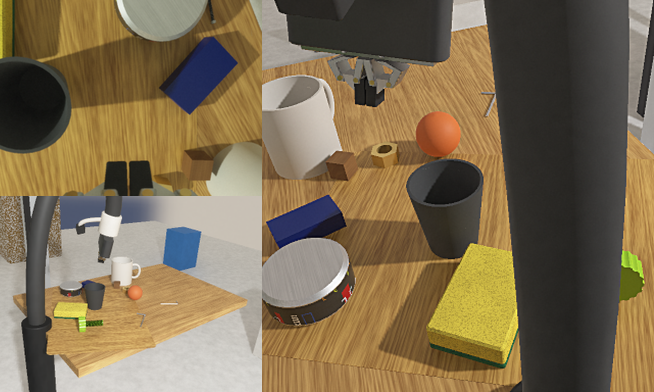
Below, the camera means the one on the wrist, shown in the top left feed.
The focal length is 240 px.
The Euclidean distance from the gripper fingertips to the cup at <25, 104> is 165 mm.
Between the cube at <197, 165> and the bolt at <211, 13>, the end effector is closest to the cube.
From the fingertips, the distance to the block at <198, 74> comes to 159 mm.
